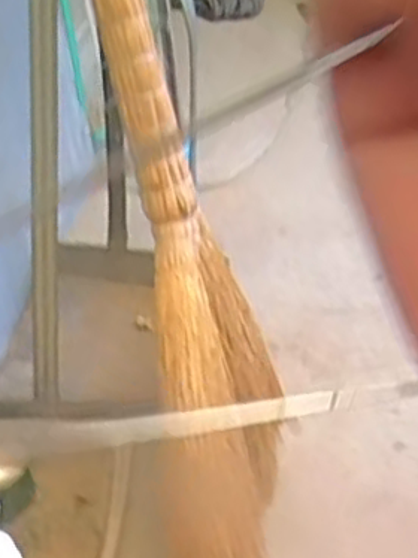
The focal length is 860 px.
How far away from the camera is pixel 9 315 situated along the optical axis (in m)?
1.134

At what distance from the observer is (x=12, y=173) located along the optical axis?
1111 mm

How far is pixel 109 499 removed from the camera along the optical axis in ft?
3.083

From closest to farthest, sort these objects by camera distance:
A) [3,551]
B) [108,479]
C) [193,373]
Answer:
[3,551] → [193,373] → [108,479]

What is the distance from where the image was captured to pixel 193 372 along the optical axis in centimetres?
78.9

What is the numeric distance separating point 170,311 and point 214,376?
7.4cm

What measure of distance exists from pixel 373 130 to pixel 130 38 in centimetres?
62.3

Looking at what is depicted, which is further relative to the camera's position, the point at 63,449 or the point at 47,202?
the point at 63,449

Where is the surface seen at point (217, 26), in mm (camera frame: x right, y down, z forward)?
(17, -561, 1868)

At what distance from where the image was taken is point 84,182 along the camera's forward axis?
1.366 meters

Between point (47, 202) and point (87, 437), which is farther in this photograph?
point (87, 437)

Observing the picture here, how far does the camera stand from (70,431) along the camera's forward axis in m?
0.982

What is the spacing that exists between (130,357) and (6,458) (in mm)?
199

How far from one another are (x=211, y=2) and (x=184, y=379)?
4.167ft

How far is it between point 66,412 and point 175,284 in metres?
0.273

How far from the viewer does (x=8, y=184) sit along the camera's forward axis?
1.107 m

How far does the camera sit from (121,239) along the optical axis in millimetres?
1188

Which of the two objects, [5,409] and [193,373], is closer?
[193,373]

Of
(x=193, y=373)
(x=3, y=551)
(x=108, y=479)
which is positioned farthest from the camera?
(x=108, y=479)

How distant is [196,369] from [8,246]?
43.1 centimetres

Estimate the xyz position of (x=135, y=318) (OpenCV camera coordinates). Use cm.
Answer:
(-9.6, 5.1, 114.4)

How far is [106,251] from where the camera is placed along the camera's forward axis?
1204 mm

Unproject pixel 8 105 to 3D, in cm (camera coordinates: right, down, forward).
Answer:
(-25.7, -22.3, 110.1)
